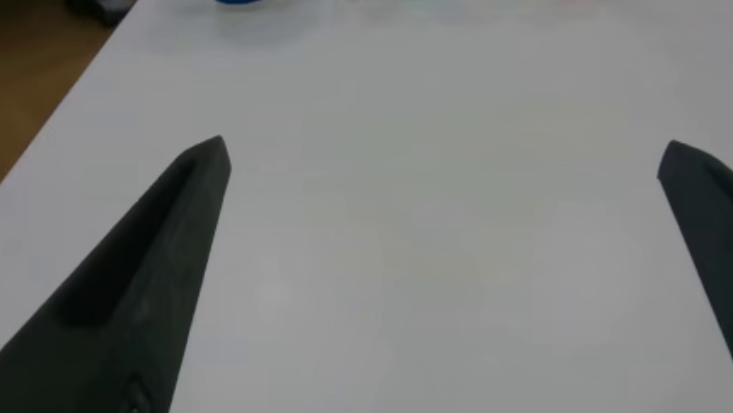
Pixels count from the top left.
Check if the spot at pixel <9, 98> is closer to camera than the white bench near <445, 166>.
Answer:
no
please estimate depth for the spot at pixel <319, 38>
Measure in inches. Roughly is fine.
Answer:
17 in from the camera.
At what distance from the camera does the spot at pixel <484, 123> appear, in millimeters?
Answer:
Depth: 354 mm.
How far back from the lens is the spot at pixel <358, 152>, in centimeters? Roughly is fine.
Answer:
The depth is 34 cm.
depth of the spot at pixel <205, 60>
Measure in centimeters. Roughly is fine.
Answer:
Depth: 43 cm.
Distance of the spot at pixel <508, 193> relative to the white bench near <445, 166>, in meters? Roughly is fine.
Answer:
About 0.04 m, straight-line.
